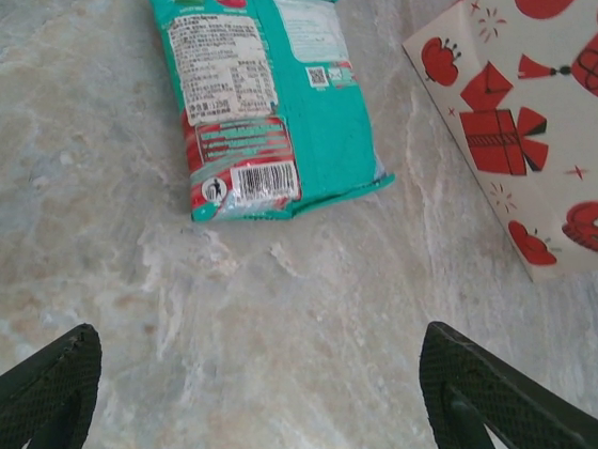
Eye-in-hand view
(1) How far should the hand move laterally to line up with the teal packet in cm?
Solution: Laterally, the teal packet lies away from the gripper tips by 0.9 centimeters right.
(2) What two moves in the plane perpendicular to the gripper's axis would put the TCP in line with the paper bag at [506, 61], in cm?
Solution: Aligning the claw with the paper bag at [506, 61] in the gripper's own frame takes 15.1 centimeters right and 3.3 centimeters up.
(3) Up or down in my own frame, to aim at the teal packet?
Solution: To be aimed dead at the teal packet, I should move in my camera view up.
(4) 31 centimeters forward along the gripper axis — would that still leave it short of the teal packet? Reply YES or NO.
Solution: NO.
